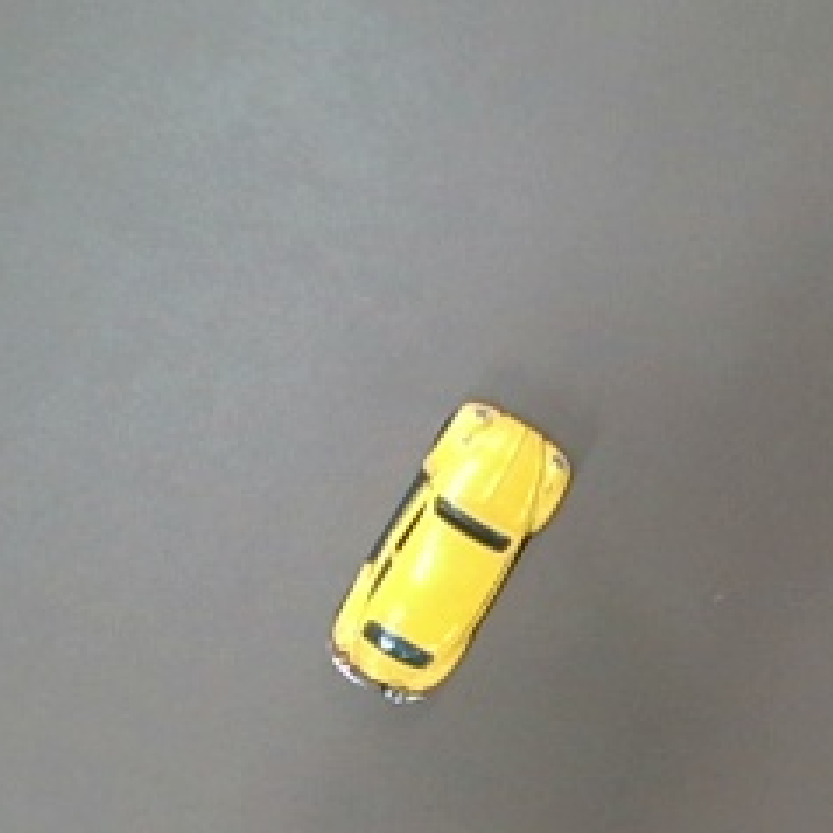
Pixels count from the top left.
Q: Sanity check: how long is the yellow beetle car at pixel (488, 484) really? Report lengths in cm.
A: 11.1 centimetres.
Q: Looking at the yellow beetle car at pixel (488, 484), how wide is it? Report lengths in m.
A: Probably around 0.044 metres.
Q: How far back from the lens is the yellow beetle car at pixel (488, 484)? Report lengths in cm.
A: Roughly 45.9 centimetres from the viewpoint.
